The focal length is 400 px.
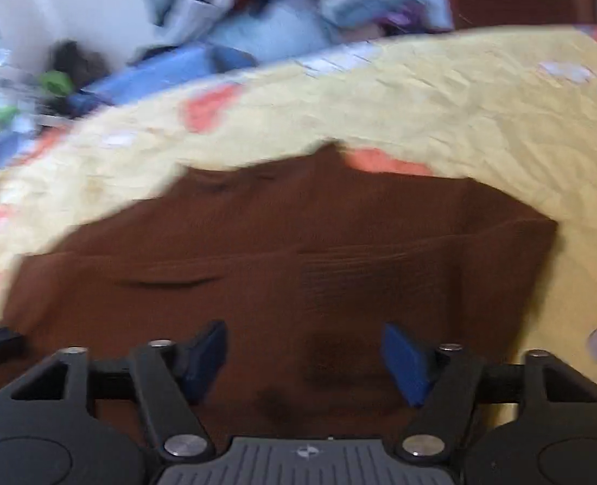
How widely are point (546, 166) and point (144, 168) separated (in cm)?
40.2

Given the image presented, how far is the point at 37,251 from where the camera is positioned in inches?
14.88

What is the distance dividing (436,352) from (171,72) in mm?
913

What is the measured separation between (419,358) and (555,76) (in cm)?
37.9

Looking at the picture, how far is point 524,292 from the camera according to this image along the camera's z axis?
174 millimetres

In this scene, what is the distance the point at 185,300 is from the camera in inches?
9.50

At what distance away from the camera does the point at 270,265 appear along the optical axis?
0.241 metres

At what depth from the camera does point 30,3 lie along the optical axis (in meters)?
2.064

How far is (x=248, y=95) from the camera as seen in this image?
50.8 centimetres

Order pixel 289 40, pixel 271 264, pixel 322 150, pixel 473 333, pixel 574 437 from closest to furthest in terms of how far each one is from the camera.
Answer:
pixel 574 437
pixel 473 333
pixel 271 264
pixel 322 150
pixel 289 40

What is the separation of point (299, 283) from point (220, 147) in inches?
9.50

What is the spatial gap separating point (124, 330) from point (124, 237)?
0.110m

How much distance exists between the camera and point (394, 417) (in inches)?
5.97

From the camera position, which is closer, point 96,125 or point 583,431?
point 583,431

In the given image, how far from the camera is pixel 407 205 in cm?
24.5

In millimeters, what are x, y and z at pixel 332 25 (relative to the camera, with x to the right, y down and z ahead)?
(154, -1009, 1692)

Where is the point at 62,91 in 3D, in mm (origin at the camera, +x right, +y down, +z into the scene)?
(-1528, -958, 2154)

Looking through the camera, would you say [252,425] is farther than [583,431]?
Yes

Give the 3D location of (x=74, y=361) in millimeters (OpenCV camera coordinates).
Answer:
(-51, 27, 80)

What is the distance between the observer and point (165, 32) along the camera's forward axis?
1.914 metres

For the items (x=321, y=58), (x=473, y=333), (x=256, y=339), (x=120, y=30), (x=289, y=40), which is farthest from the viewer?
(x=120, y=30)

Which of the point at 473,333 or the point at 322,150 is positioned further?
the point at 322,150

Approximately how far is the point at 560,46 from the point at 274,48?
150.0 centimetres
